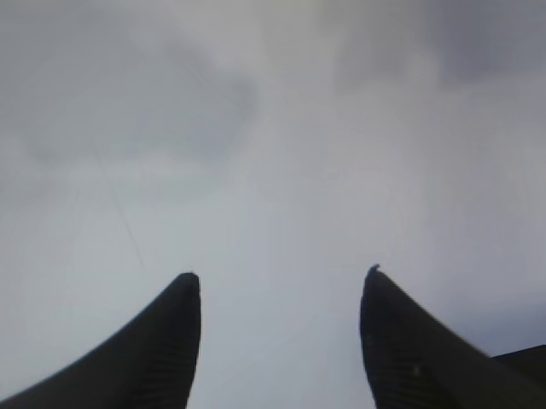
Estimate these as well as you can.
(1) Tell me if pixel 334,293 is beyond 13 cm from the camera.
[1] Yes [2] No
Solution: [1]
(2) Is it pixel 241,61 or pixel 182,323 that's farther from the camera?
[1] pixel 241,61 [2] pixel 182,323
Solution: [1]
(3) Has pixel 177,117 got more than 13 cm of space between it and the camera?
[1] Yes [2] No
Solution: [1]
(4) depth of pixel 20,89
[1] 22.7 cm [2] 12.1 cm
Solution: [1]
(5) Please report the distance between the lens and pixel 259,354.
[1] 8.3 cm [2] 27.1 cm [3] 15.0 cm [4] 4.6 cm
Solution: [2]
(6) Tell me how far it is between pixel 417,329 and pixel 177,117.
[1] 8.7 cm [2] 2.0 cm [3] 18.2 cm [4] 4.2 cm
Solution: [3]
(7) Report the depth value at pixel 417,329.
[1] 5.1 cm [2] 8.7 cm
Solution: [2]
